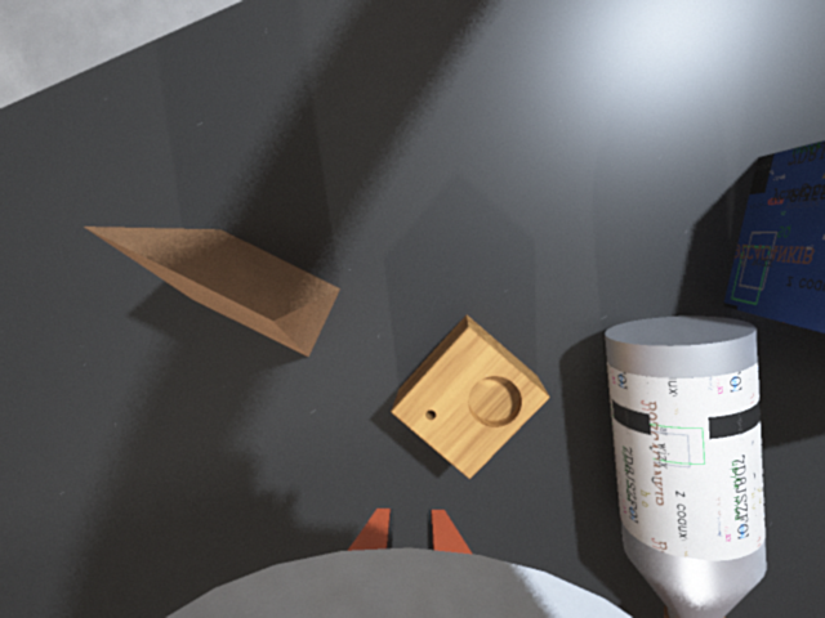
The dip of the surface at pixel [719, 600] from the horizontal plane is 30°.
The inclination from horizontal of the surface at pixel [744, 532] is 21°.
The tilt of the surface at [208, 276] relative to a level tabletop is 90°.
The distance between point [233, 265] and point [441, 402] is 123 mm.
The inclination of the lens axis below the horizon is 80°.
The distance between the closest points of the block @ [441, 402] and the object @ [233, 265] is 58 mm.
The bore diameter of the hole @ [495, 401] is 28 mm.
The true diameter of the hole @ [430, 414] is 6 mm.
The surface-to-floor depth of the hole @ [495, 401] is 9 mm.
